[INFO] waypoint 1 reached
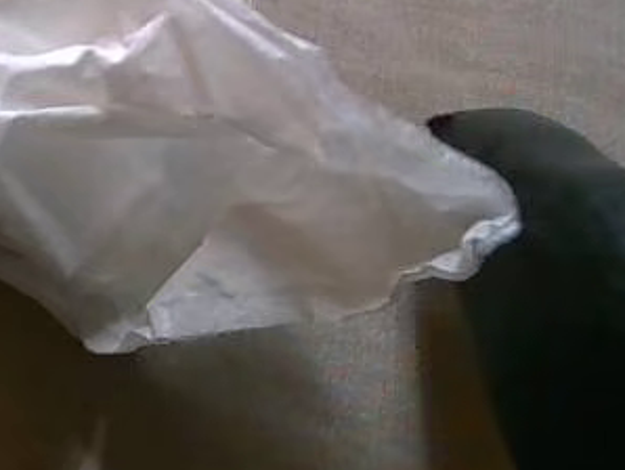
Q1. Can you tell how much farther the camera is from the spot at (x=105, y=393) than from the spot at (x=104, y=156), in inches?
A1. 1.0

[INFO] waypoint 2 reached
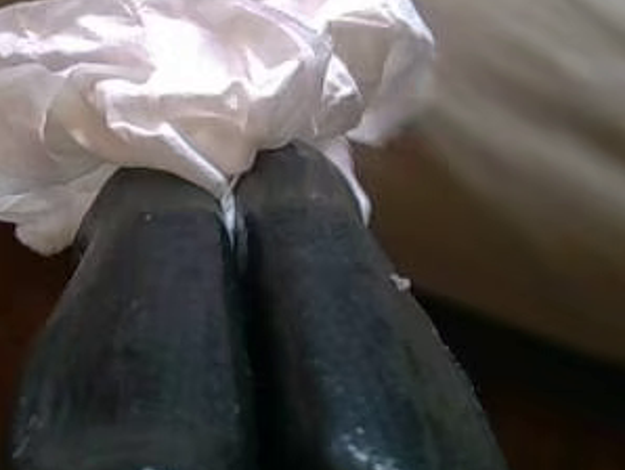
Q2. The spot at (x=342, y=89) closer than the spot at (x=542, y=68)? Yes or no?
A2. yes

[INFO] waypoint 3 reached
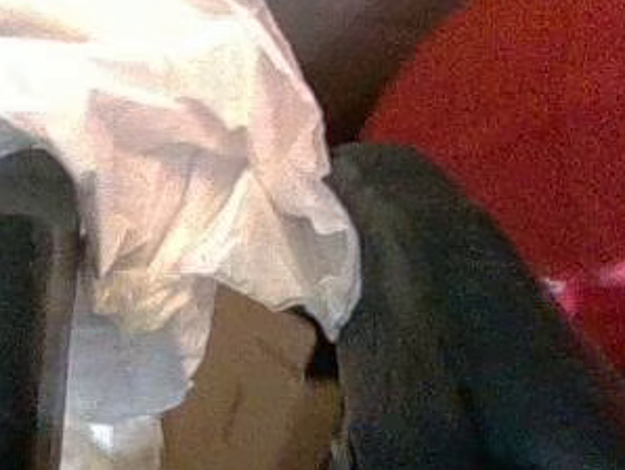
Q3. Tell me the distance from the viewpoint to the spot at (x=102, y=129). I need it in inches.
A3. 3.4

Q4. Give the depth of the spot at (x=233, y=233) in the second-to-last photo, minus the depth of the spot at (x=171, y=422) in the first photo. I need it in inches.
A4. -1.1

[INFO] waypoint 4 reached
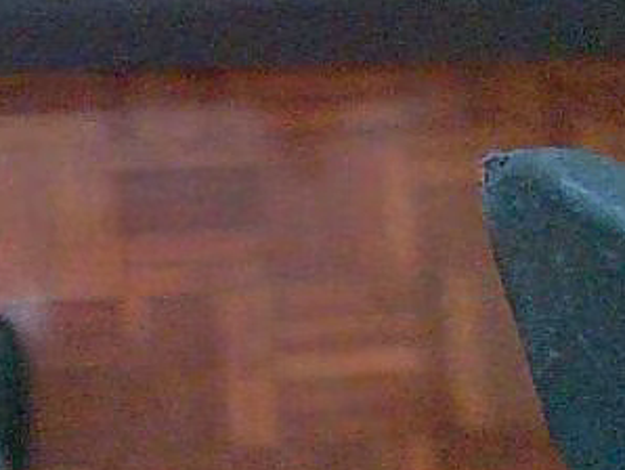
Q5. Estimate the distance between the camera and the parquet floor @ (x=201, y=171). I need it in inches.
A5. 27.6

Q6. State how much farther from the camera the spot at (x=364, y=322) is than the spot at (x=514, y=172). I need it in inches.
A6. 25.3

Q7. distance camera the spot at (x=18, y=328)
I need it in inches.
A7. 26.8

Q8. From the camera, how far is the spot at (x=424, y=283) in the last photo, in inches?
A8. 30.1

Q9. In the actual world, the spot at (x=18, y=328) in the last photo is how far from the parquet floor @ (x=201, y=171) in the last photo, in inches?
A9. 7.9

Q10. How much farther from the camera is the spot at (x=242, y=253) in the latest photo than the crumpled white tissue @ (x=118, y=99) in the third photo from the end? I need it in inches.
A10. 24.7

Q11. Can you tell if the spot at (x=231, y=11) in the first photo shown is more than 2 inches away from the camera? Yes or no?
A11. yes

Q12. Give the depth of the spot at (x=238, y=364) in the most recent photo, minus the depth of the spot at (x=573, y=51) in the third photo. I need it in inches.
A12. 17.8

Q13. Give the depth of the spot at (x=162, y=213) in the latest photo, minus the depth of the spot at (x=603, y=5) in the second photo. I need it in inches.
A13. 14.5

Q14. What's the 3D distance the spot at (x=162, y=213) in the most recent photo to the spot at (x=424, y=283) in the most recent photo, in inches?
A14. 9.3

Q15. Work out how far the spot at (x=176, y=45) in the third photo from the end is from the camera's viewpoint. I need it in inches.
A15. 3.6

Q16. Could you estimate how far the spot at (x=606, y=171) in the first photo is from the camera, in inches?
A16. 3.5

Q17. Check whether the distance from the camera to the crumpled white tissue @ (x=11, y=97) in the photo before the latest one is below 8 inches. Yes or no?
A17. yes

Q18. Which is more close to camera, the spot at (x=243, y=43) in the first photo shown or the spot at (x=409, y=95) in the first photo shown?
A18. spot at (x=243, y=43) in the first photo shown

